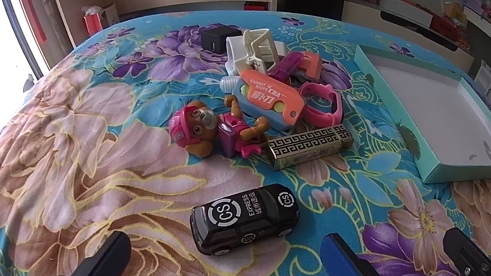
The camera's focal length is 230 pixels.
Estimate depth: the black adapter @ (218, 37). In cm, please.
28.5cm
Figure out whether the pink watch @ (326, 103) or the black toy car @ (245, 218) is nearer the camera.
the black toy car
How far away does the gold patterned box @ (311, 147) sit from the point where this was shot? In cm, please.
17.1cm
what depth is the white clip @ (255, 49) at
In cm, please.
21.3cm
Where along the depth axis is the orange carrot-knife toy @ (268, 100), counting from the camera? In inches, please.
7.6in
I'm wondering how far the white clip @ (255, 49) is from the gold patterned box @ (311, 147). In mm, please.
119mm
